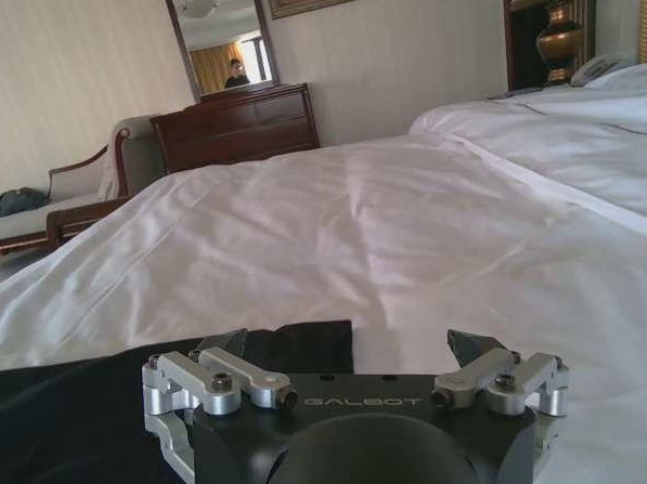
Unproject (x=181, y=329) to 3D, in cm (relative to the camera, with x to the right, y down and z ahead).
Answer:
(-17.0, 10.5, 51.1)

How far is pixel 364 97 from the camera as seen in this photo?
3.456 m

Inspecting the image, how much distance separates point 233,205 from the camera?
1010 millimetres

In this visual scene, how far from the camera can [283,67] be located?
338.9 centimetres

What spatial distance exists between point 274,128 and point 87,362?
111.04 inches

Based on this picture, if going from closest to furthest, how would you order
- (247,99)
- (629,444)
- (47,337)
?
(629,444) < (47,337) < (247,99)

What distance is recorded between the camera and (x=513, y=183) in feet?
2.506

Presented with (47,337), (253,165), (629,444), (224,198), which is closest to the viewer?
(629,444)

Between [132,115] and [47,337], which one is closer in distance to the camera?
[47,337]

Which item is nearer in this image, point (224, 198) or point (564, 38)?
point (224, 198)

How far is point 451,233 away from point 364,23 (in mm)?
3156

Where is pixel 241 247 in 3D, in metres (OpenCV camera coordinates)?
(-0.138, 0.009, 0.718)

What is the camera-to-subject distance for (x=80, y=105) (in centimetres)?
351.6

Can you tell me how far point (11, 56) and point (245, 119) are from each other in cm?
204.8

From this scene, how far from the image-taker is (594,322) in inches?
13.77

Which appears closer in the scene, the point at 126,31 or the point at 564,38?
the point at 564,38

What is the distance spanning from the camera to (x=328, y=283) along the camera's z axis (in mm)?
560

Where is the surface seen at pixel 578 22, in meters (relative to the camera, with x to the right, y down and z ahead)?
(1.264, -1.094, 2.070)

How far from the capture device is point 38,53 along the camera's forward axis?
11.088 feet

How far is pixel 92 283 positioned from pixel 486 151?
81.3 cm

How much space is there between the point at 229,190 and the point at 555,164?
80.6 cm

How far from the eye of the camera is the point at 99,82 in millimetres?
3449

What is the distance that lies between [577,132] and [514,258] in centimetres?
42.8
